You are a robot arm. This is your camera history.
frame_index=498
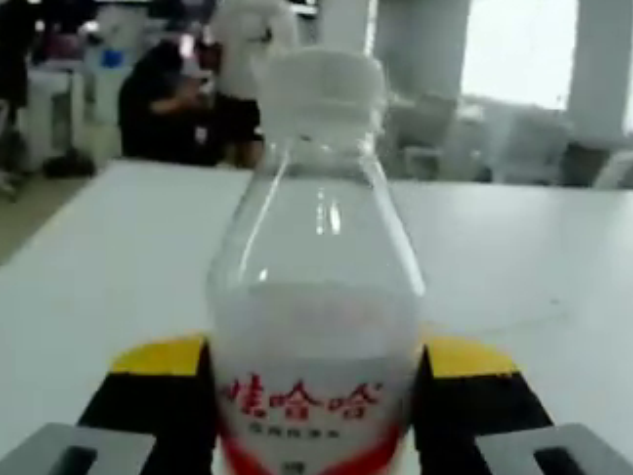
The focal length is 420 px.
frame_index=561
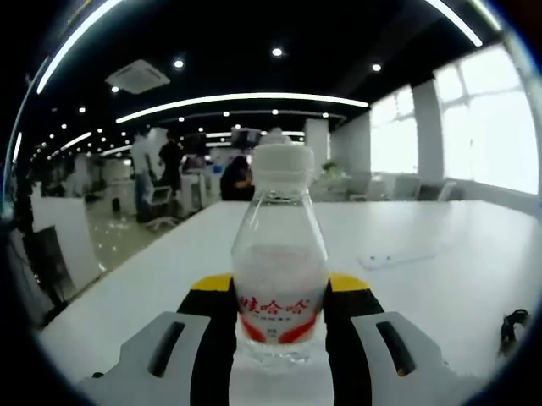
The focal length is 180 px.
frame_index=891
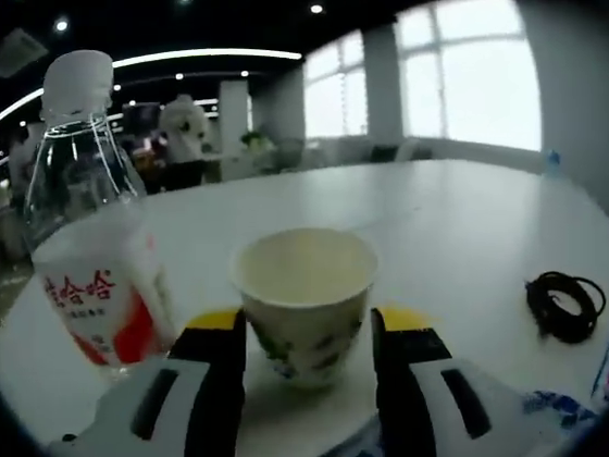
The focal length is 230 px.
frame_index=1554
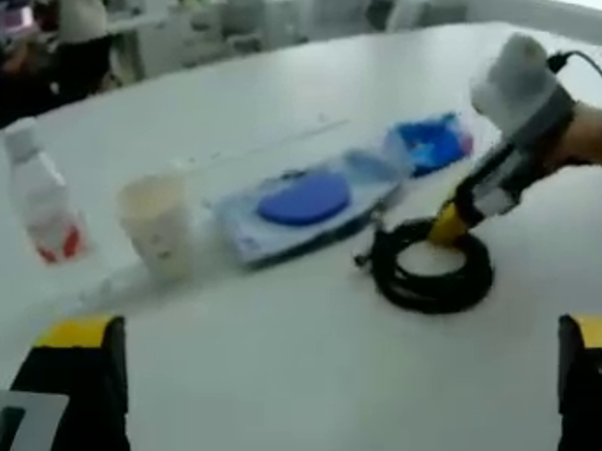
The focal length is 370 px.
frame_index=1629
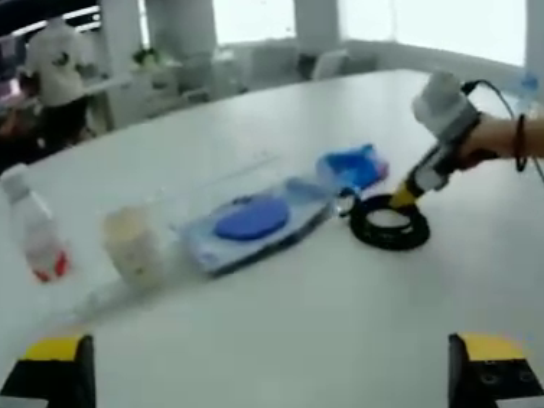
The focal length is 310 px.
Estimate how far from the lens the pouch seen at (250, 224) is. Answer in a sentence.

Relative to the camera, the pouch seen at (250, 224) sits at a depth of 38.9 centimetres.

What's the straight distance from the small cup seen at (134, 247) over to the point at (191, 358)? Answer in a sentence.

The actual distance between the small cup seen at (134, 247) and the point at (191, 358) is close to 11.9 centimetres.

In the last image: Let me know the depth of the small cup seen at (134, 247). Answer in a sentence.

The camera sees the small cup seen at (134, 247) at a depth of 27.7 centimetres.

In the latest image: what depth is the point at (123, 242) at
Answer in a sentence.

The point at (123, 242) lies at roughly 26.7 centimetres from the camera.

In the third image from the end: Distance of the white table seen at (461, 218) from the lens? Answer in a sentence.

The white table seen at (461, 218) sits 34.8 centimetres from the camera.

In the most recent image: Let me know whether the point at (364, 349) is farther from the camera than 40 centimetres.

No

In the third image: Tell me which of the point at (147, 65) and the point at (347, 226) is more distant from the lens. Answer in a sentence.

In terms of distance to the camera, between the point at (147, 65) and the point at (347, 226) the larger belongs to the point at (147, 65).

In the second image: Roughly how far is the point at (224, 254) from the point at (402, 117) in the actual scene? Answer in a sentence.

From the point at (224, 254) to the point at (402, 117) it is 375.7 centimetres.

